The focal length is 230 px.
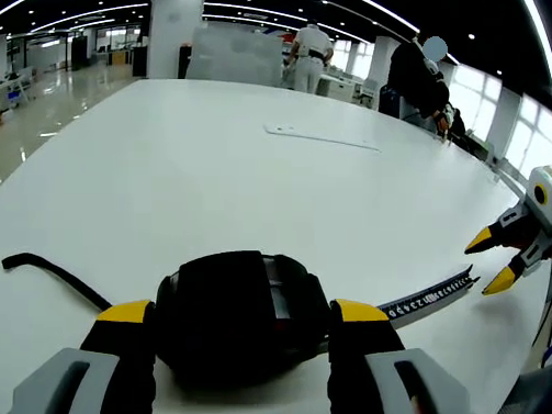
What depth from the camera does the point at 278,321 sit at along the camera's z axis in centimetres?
7.5

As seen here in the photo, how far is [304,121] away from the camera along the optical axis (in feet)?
1.900

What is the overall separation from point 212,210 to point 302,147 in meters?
0.248

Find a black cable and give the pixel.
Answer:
(70,280)

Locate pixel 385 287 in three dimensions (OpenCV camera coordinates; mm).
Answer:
(110, 79, 202)

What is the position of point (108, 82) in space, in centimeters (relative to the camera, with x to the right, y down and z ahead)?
(-325.9, -244.7, 319.6)

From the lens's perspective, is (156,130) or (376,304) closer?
(376,304)

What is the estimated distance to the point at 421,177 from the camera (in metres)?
0.475

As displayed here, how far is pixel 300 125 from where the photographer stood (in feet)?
1.768

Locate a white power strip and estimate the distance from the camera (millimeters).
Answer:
[322,135], 514 millimeters

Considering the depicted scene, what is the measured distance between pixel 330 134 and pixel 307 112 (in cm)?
17.6

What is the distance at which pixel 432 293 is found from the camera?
18.7 cm

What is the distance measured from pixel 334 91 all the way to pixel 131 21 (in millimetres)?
4709

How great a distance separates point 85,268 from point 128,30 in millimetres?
5919

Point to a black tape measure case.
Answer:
(240,312)

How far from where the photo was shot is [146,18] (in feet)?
9.477

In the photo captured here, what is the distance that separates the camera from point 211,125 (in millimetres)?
424

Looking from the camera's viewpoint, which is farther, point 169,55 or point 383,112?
point 169,55

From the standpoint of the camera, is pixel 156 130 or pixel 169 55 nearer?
pixel 156 130

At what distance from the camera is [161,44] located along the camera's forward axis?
120.18 inches
